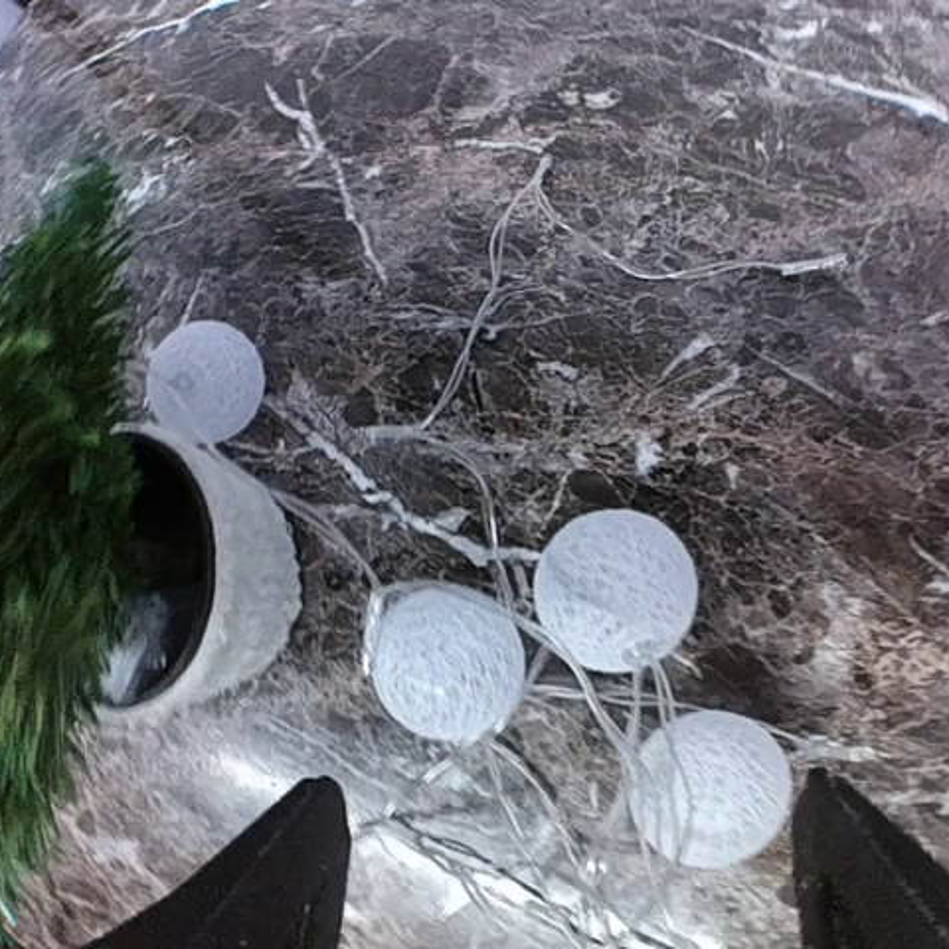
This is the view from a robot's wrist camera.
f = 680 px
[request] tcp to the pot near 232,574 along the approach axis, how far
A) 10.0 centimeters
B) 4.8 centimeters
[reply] A
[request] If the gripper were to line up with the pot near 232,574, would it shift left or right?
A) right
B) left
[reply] B
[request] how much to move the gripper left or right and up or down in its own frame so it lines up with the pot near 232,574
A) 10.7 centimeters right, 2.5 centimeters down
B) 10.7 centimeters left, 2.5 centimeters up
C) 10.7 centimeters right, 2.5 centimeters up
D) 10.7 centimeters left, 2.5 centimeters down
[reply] D
